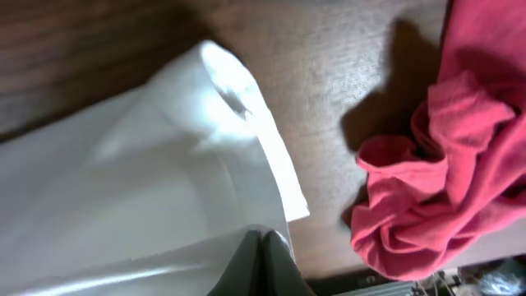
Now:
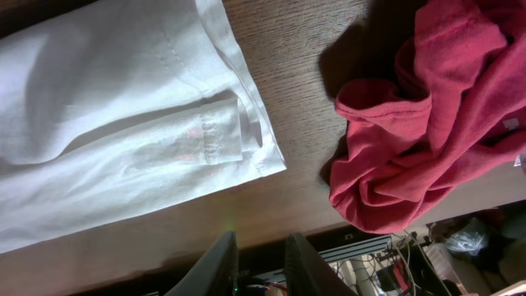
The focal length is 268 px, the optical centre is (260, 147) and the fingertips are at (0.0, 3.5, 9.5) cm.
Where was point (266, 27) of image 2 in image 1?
[294, 96]
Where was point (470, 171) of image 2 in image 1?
[493, 221]
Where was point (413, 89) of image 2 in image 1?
[430, 148]
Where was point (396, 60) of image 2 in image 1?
[412, 121]
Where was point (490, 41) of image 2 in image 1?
[497, 115]
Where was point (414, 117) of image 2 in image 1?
[432, 174]
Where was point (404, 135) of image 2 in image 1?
[423, 187]
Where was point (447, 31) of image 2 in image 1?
[457, 106]
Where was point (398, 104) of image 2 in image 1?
[416, 163]
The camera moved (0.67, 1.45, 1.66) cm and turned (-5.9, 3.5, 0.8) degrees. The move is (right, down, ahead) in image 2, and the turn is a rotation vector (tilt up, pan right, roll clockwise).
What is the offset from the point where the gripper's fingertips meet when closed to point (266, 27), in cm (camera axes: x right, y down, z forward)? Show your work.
Same point in image 1: (294, 96)
Lens distortion: small
Without the rotation = (294, 96) rotated by (5.9, -3.5, -0.8) degrees = (277, 67)
Parallax in y = 67 - 27 = 40 px
Pixels from centre = 67 - 147 = -80 px
Depth = (focal length * move down - pixels from centre * move ahead) / parallax = (268 * 1.45 - (-80) * 1.66) / 40 = (388.6 - (-132.8)) / 40 = 521.4 / 40 = 13.0 cm
Right of the camera = (x - centre x) * depth / focal length = (266 - 260) * 13.0 / 268 = 0.3 cm
Down from the camera = (y - centre y) * depth / focal length = (27 - 147) * 13.0 / 268 = -5.8 cm
Offset = (right, down, depth) - fingertips = (0.3, -5.8, 13.0) - (0.0, 3.5, 9.5) = (0.3, -9.3, 3.5) cm
Between the fingers? no
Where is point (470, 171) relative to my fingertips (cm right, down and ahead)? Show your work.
Same point in image 1: (493, 221)
Lens distortion: small, but there's too little parallax to triangulate reliably
Depth ~ 19.4 cm
Right of the camera ~ 15.4 cm
Down from the camera ~ 1.8 cm
Offset = (right, down, depth) - fingertips = (15.4, 1.8, 19.4) - (0.0, 3.5, 9.5) = (15.4, -1.7, 9.9) cm
Between the fingers? no
